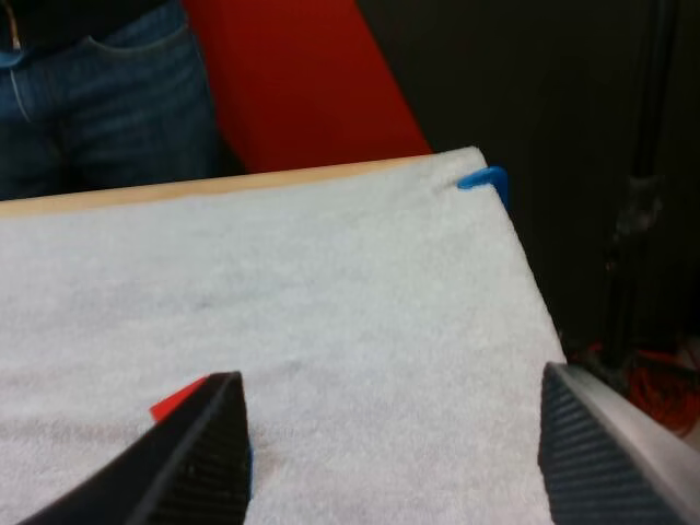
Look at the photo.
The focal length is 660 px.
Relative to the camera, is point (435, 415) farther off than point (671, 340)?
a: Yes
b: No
b

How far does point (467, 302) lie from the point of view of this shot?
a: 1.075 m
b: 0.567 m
b

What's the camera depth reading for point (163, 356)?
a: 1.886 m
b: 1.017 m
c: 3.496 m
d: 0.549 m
d

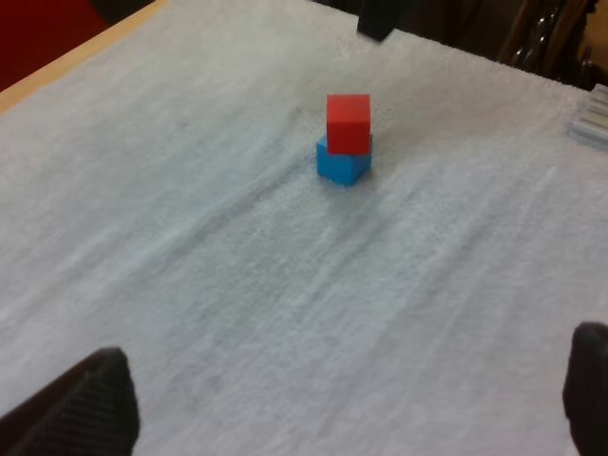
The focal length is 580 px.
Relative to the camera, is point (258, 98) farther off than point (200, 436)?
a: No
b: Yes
b

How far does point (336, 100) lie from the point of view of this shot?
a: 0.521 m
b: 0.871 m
a

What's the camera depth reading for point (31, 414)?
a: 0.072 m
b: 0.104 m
a

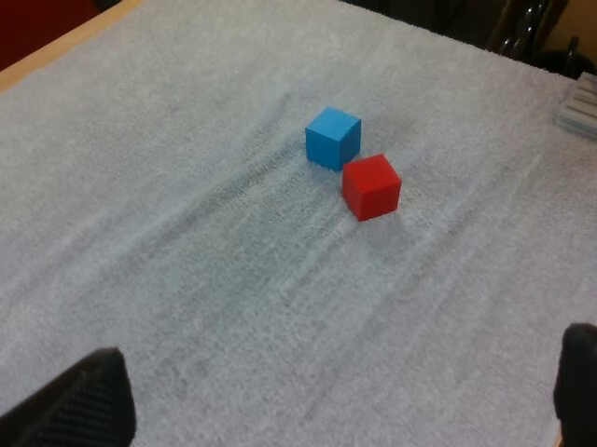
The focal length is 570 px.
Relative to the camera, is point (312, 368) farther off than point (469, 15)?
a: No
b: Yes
a

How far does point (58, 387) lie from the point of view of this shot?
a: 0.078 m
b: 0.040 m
a

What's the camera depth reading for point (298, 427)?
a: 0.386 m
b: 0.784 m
a

